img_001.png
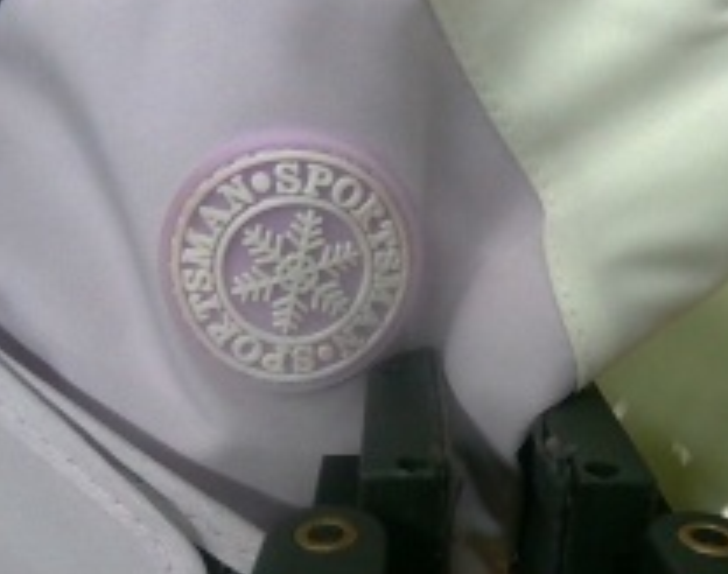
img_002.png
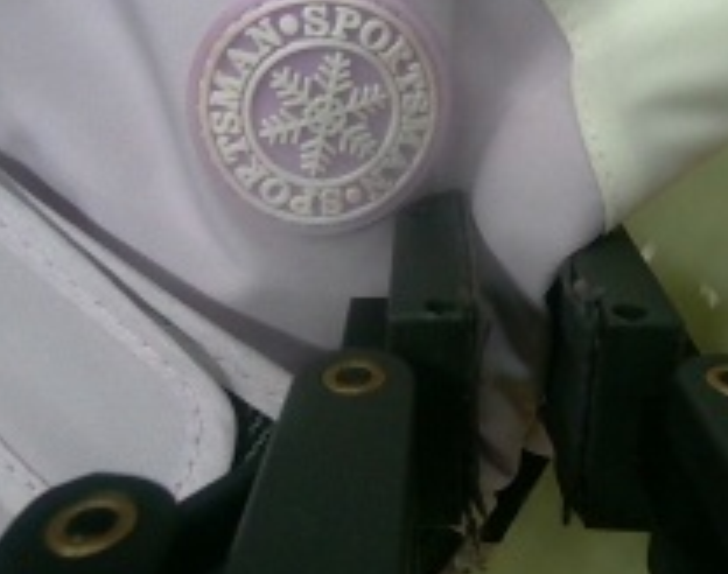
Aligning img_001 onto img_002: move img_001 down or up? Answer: up
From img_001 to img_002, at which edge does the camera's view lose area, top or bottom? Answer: top
